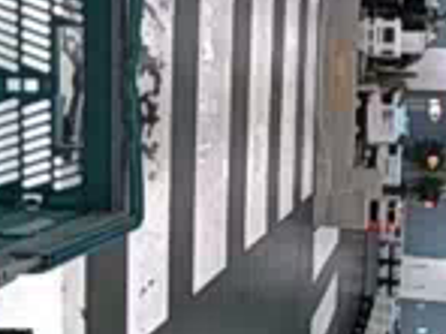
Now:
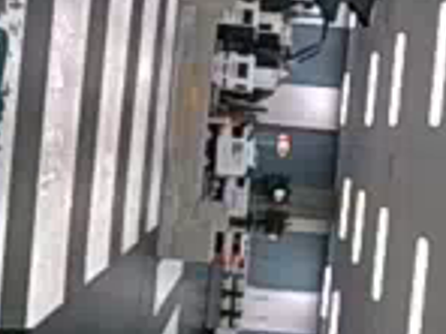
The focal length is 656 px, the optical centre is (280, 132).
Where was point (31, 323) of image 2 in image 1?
[197, 286]
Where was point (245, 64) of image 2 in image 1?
[391, 29]
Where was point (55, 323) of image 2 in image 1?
[220, 286]
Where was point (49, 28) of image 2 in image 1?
[198, 4]
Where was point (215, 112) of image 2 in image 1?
[363, 80]
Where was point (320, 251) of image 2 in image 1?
out of view
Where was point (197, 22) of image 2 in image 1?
out of view
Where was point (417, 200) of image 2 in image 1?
out of view
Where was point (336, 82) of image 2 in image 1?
out of view
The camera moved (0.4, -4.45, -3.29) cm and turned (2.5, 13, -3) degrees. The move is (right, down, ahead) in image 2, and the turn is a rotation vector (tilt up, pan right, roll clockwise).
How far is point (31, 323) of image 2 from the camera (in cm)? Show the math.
In image 1: (197, 286)
Lens distortion: small
With the camera's turn undone = (197, 286) rotated by (-2.5, -13, 3) degrees = (27, 318)
Parallax in y = 318 - 323 = -5 px, too small to triangulate
Depth by eye ≈ 319.2 cm
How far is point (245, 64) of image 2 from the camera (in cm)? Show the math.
In image 1: (391, 29)
Lens distortion: small
With the camera's turn undone = (391, 29) rotated by (-2.5, -13, 3) degrees = (245, 61)
Parallax in y = 61 - 64 = -3 px, too small to triangulate
Depth by eye ≈ 941.1 cm
